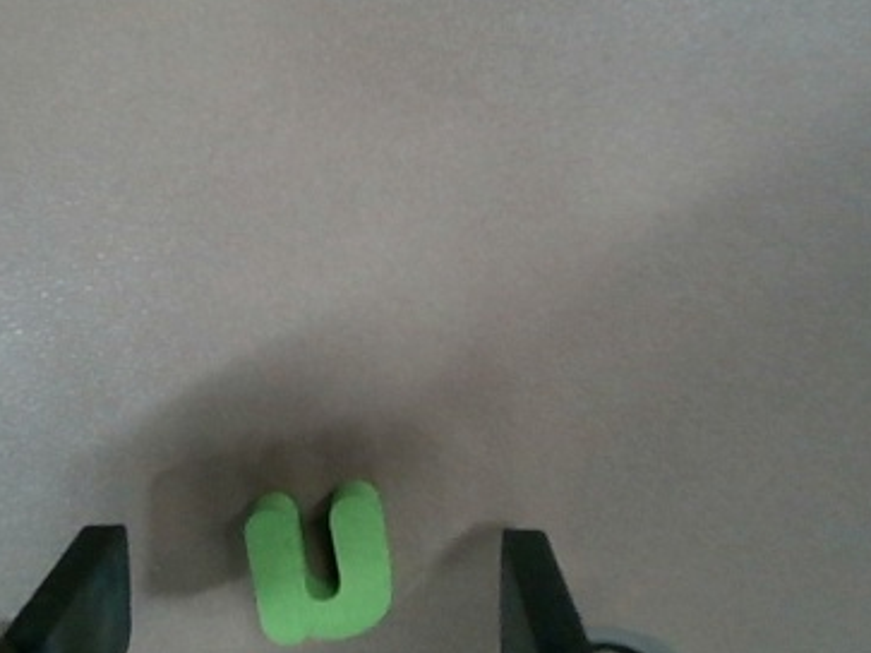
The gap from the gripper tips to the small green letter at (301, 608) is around 1.2 cm.
